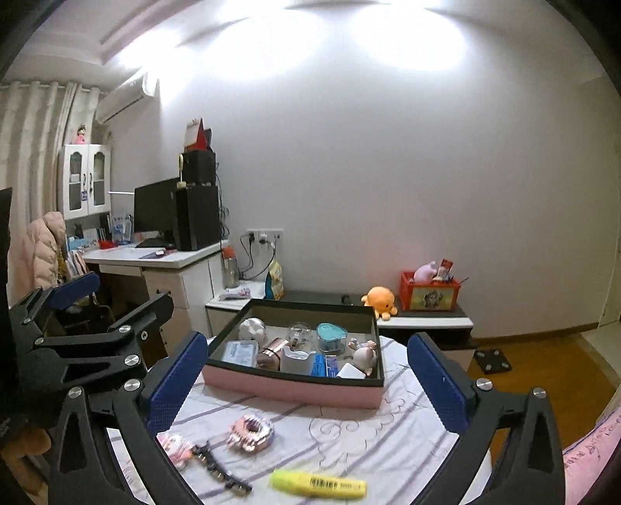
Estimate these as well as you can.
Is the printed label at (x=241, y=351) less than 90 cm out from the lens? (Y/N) Y
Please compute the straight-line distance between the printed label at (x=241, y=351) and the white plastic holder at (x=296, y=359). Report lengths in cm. Roughly 10.6 cm.
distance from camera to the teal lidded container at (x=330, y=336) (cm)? Estimated at 43.0 cm.
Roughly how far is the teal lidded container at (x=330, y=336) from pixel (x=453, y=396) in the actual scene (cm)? They're about 37.5 cm apart.
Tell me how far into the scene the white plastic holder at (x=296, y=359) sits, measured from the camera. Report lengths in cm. 34.4 cm.
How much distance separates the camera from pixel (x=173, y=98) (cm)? 135.8 cm from the camera.
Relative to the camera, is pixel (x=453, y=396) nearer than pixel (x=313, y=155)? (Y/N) Y
